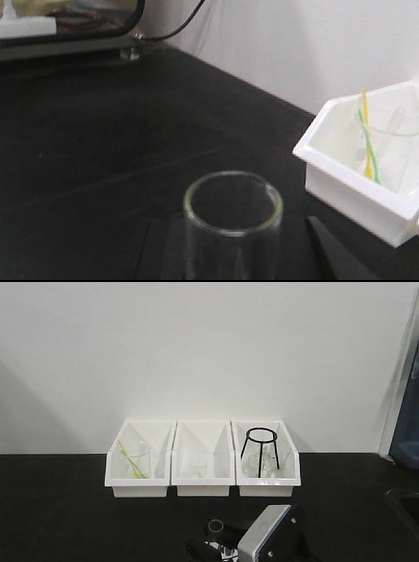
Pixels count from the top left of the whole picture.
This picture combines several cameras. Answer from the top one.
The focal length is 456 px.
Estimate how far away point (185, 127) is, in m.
0.77
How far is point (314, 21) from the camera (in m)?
0.79
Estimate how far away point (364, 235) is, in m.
0.51
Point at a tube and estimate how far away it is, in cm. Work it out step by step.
Pixel: (228, 276)
Edge pixels: (185, 267), (276, 267)
Size in the image = 276 - 185 = 91 px
Actual size: about 1.8 cm
Distance = focal length * actual size / size in the image = 456 * 1.8 / 91 = 9.0 cm
